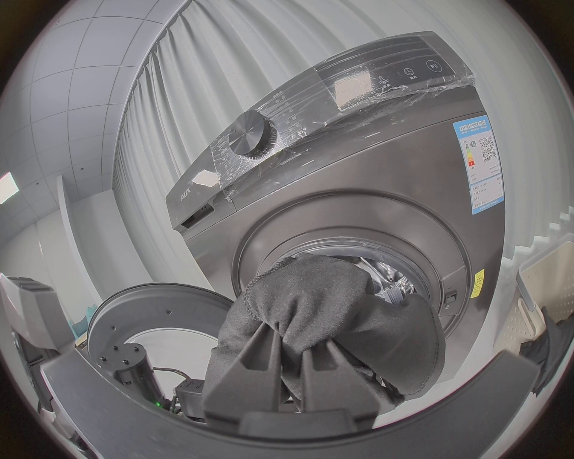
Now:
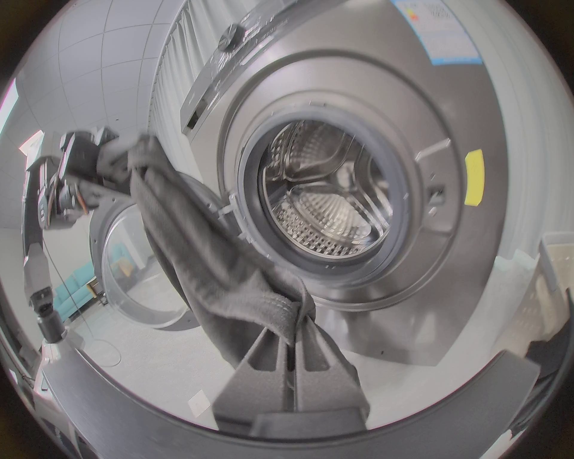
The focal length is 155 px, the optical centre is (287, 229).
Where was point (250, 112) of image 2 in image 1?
[279, 234]
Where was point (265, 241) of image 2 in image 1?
hidden
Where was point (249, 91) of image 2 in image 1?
[278, 212]
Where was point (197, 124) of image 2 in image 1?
[198, 226]
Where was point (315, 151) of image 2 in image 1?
hidden
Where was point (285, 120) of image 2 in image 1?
[330, 254]
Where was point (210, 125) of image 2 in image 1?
[218, 235]
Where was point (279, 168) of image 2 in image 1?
hidden
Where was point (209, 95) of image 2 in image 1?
[218, 202]
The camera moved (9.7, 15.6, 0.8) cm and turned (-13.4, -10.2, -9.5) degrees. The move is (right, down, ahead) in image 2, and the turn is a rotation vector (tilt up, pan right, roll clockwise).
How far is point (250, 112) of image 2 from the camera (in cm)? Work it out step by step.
In image 1: (279, 234)
Lens distortion: too large to triangulate
Depth by eye: about 22.5 cm
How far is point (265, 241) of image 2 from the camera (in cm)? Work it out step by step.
In image 1: hidden, so can't triangulate
Depth by eye: about 37.2 cm
